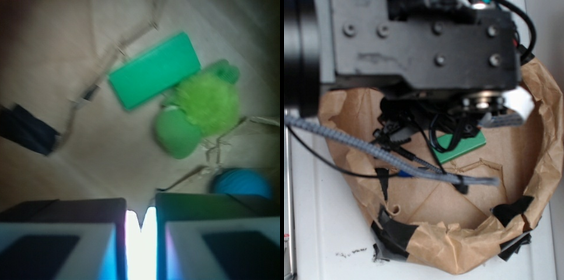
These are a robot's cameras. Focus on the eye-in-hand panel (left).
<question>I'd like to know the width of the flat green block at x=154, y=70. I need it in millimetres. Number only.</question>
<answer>30</answer>
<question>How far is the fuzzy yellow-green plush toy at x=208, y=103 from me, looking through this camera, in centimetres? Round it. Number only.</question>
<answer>12</answer>
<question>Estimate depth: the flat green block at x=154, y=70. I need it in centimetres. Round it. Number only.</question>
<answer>13</answer>
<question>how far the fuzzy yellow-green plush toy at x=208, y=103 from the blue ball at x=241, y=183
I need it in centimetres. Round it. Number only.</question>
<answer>7</answer>
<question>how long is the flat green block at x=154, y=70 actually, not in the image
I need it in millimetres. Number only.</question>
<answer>62</answer>
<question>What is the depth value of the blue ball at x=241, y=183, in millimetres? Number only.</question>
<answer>144</answer>
